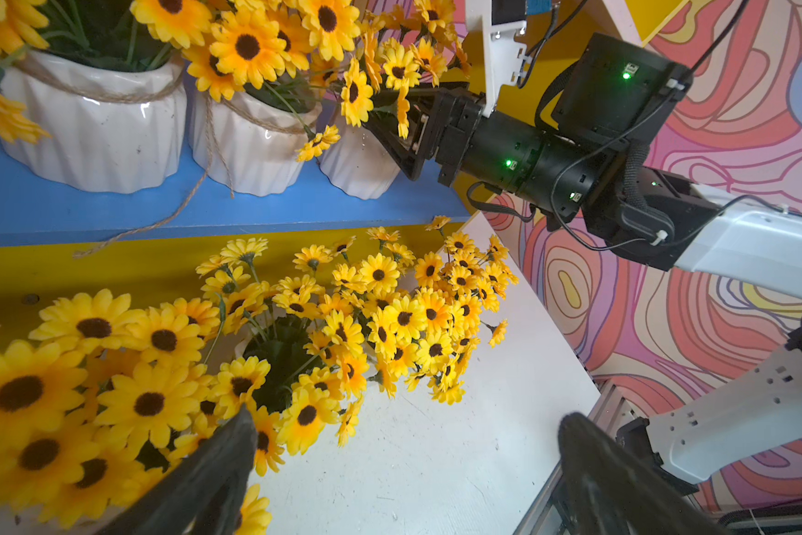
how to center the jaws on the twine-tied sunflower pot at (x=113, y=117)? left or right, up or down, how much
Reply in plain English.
Needs 6.3 inches left and 2.9 inches up to point at the twine-tied sunflower pot at (x=113, y=117).
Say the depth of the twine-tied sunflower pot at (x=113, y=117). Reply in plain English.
Looks like 6.7 inches.
